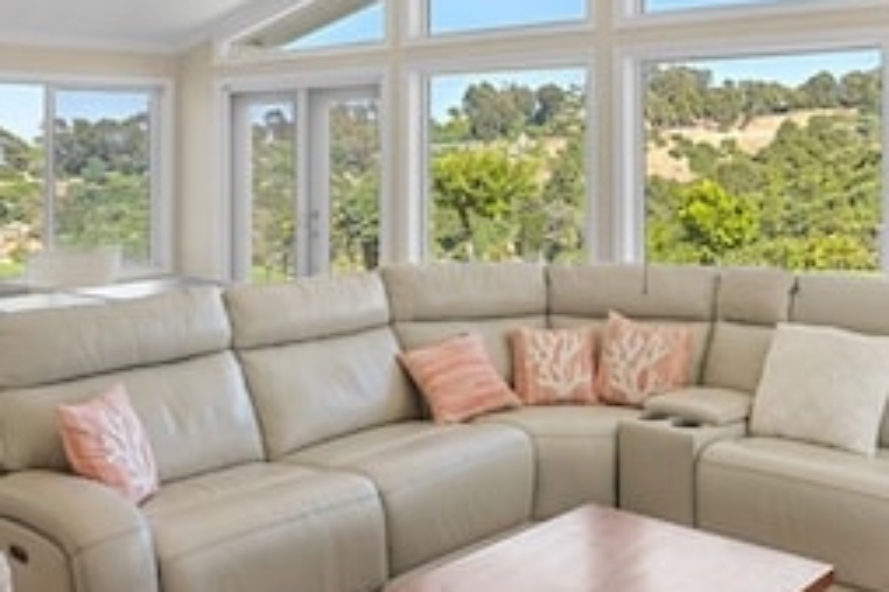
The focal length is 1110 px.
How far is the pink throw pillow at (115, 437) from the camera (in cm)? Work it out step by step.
Edges: (95, 393), (140, 505)
Real size ≈ 32.9 cm
Size in the image = sqrt((140 - 95)^2 + (505 - 393)^2) = 121 px
Depth = focal length * real size / size in the image = 1110 * 32.9 / 121 = 301.8 cm
